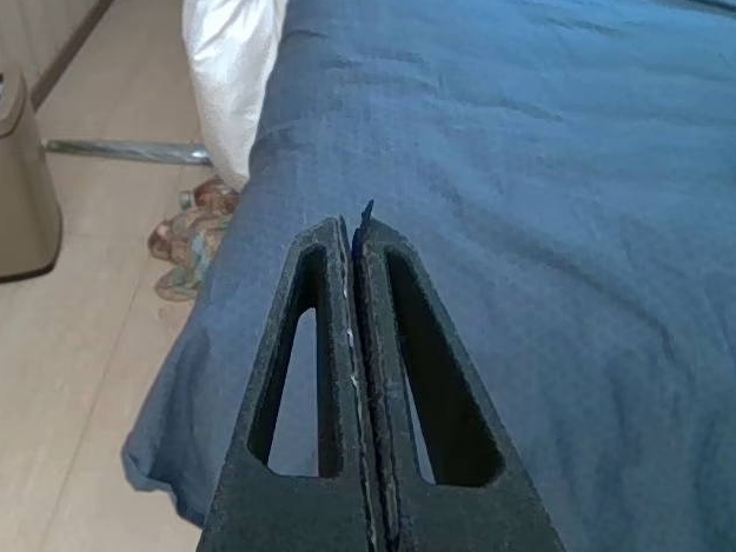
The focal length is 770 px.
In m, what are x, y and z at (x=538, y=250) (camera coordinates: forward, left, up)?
(0.375, -0.079, 0.012)

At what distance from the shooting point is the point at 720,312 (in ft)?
1.215

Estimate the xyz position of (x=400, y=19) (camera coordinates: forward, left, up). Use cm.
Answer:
(54.4, -2.2, 18.0)

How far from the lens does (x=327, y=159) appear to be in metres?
0.415

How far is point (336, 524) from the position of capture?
0.228 ft

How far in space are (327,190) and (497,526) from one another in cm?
33.6

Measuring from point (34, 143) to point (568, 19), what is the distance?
0.741m

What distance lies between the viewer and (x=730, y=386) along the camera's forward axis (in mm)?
362

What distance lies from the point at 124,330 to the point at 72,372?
3.52 inches

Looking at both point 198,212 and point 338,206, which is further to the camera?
point 198,212

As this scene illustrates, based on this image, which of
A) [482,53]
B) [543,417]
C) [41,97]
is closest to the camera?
[543,417]

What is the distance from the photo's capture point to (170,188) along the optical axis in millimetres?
1190

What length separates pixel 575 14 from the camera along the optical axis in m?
0.563

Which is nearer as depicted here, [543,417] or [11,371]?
[543,417]

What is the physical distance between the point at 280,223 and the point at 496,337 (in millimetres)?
120

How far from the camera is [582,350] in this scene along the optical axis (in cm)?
36.2

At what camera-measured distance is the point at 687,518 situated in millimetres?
375

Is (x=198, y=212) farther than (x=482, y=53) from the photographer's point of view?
Yes

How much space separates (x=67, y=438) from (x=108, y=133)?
65.4cm

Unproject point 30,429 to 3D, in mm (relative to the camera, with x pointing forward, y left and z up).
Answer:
(848, 388, -177)

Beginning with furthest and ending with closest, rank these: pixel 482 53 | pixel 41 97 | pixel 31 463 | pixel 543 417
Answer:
1. pixel 41 97
2. pixel 31 463
3. pixel 482 53
4. pixel 543 417

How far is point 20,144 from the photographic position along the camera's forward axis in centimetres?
95.1

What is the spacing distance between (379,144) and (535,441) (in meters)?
0.172
